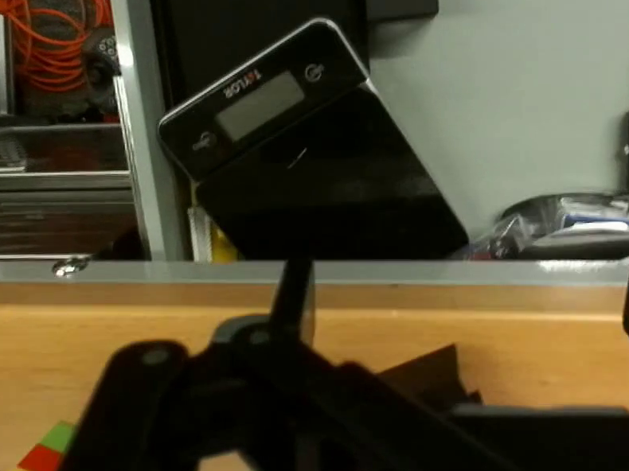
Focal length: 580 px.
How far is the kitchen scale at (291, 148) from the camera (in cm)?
41.3
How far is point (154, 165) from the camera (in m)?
0.40
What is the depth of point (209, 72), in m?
0.40
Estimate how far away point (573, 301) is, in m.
0.30
